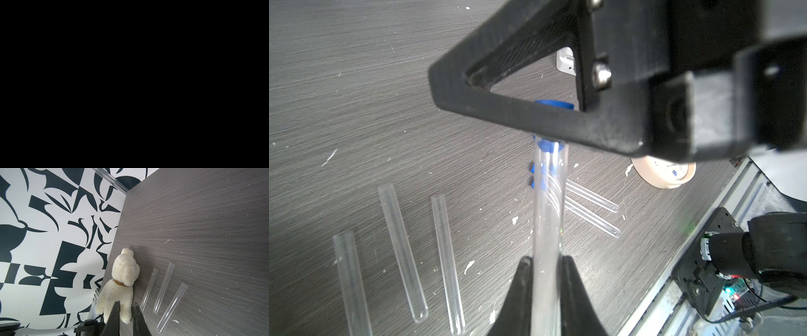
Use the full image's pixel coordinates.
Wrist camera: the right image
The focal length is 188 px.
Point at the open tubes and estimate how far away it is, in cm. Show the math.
Position in the image: (401, 250)
Endpoints: (385, 186), (422, 320)
Span in pixels = √((422 − 385)² + (320 − 186)²) = 139 px
Physical span ≈ 15.3 cm
Depth = focal length × physical span ÷ span in pixels = 188 × 15.3 ÷ 139 = 20.7 cm
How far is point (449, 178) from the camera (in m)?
0.264
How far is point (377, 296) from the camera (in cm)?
19.9
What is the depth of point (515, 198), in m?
0.280
